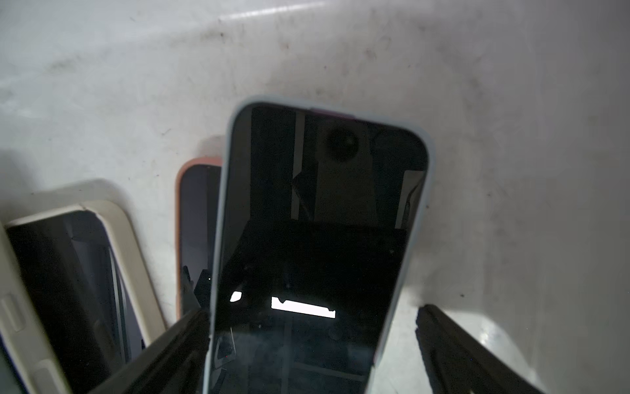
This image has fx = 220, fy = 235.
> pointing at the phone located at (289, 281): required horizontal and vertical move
left by 10 mm; up by 17 mm
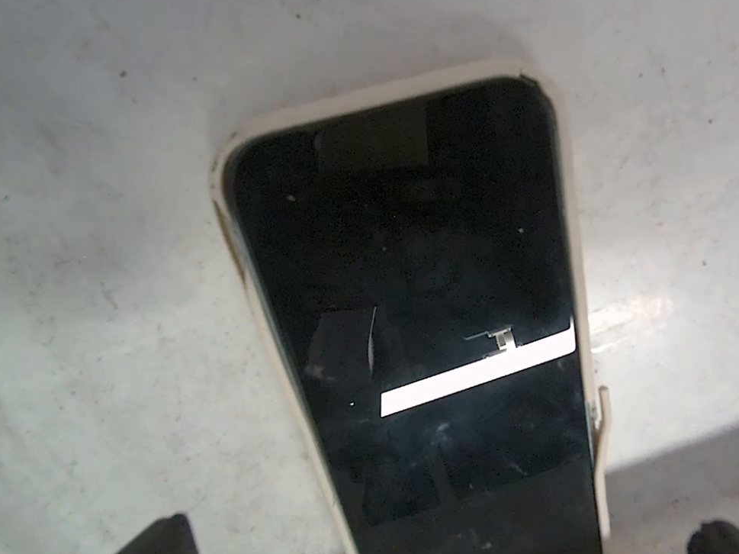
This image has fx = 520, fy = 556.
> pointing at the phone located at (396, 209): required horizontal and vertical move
left by 12 mm; up by 43 mm
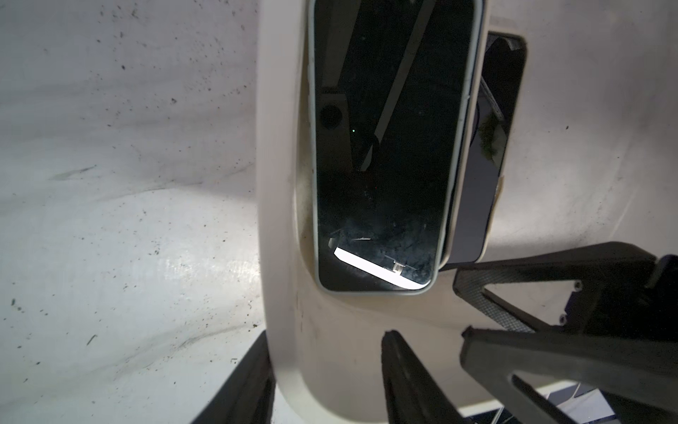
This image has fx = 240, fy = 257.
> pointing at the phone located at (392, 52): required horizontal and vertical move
right by 27 mm; up by 99 mm
